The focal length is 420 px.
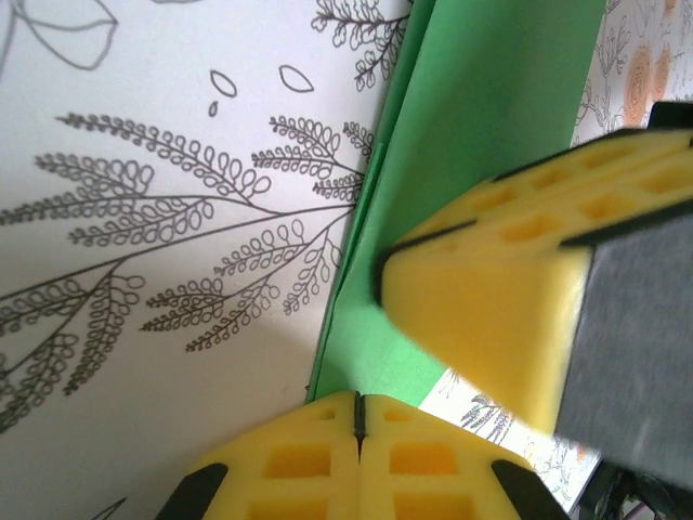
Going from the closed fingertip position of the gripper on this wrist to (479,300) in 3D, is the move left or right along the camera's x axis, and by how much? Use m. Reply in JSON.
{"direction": "right", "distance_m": 0.020}

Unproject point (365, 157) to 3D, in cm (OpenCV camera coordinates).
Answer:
(0.3, -2.0, 8.4)

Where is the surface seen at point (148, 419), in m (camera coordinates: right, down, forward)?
(-0.030, 0.024, 0.063)

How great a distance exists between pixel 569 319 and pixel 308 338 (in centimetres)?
4.6

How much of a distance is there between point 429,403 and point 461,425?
0.025 meters

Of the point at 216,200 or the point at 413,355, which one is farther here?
the point at 413,355

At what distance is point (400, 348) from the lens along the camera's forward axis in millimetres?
104

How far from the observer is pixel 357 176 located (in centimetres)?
8.3

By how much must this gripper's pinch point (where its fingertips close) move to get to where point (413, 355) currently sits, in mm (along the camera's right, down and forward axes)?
(14, -10, 15)

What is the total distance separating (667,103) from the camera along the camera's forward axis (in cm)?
11.3

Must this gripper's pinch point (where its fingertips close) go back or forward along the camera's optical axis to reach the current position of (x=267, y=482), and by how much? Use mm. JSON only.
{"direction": "back", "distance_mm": 34}

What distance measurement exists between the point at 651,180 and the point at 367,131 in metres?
0.051

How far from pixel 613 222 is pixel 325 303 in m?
0.051

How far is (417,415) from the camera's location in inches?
3.10

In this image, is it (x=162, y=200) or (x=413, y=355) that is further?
(x=413, y=355)

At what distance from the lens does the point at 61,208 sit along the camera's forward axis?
0.050m

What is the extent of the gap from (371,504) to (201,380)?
0.033 m

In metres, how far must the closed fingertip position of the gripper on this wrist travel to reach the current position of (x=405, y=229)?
0.043

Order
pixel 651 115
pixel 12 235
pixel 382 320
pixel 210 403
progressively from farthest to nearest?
1. pixel 651 115
2. pixel 382 320
3. pixel 210 403
4. pixel 12 235

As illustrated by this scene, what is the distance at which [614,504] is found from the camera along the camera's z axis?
1.103ft

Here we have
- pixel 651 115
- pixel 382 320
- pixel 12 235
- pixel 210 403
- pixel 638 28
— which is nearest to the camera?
pixel 12 235

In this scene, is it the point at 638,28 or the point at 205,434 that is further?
the point at 638,28

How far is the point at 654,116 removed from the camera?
0.116 m

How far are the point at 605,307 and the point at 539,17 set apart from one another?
3.62 inches

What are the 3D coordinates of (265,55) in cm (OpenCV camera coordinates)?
(-1.3, -3.2, 6.5)

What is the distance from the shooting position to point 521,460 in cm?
6.5

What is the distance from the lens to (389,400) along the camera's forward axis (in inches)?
3.35
